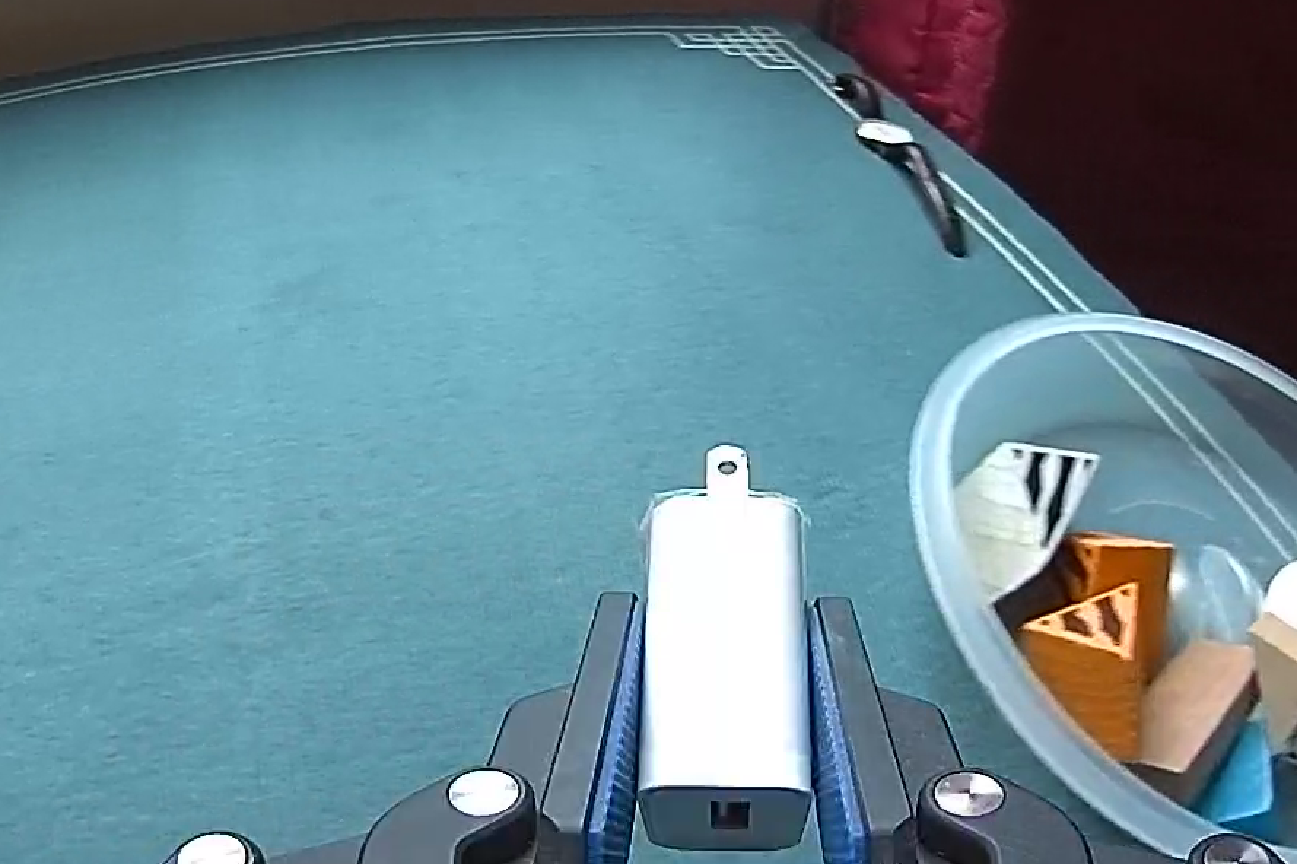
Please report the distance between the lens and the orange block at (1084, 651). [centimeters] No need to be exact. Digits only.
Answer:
20
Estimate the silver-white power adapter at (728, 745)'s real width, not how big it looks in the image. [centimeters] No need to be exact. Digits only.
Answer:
2
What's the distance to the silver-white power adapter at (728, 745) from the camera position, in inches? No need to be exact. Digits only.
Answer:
4
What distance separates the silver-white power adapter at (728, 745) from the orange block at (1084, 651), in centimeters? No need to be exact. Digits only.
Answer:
13
